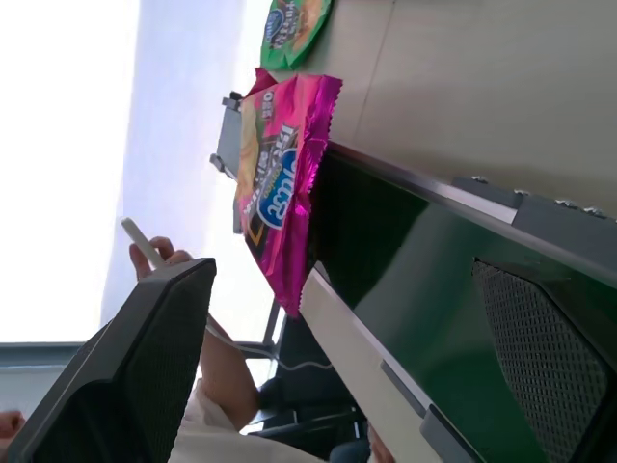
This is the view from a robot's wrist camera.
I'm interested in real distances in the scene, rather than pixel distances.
Straight-line distance, the point at column 558, row 410 to the point at column 188, row 71: 97.3 centimetres.
From the viewpoint of this photo, the point at column 558, row 410 is 6.7 centimetres away.
When the point at column 371, row 48 and the point at column 268, row 243 are compared by distance to the camera, the closer is the point at column 268, row 243.
The depth of the point at column 153, row 339 is 6.7 centimetres.
Measured from the camera, the closer of the point at column 188, row 71 and the point at column 504, row 216 is the point at column 504, row 216.
The 3D distance between the point at column 504, row 216 and the point at column 153, row 339 comes to 13.7 centimetres.
The point at column 592, row 216 sits 12.5 centimetres from the camera.
